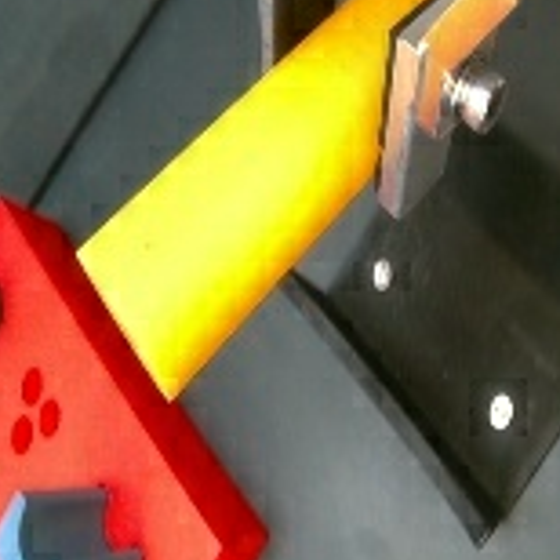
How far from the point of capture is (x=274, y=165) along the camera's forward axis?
5.12 inches

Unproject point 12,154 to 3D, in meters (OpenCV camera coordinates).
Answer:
(-0.188, -0.067, 0.407)

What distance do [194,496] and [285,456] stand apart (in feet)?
0.18

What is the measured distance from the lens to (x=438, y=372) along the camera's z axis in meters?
0.27

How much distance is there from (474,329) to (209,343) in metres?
0.18

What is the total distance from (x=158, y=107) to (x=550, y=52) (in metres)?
0.25

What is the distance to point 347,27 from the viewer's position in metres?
0.14

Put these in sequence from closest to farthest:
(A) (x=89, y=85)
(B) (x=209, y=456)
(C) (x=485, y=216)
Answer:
(C) (x=485, y=216)
(B) (x=209, y=456)
(A) (x=89, y=85)

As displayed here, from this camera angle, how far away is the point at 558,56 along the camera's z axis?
0.915 feet

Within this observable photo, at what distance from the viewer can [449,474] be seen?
0.21 metres

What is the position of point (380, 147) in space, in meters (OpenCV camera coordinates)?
(0.025, -0.025, 0.142)

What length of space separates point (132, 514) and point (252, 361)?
8.6cm

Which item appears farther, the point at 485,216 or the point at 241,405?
the point at 241,405

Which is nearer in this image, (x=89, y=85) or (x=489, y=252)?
(x=489, y=252)

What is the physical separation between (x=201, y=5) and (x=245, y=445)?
22.3cm

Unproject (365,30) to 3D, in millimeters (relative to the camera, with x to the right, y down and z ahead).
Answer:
(22, -48, 143)

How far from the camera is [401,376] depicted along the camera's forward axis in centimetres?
28.1

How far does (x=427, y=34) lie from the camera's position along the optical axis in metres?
0.11

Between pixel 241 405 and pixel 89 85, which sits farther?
pixel 89 85

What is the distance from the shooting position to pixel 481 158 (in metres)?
0.27

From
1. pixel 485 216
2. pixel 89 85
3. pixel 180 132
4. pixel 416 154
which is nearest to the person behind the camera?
pixel 416 154

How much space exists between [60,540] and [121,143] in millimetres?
207

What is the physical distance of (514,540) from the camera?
0.837ft
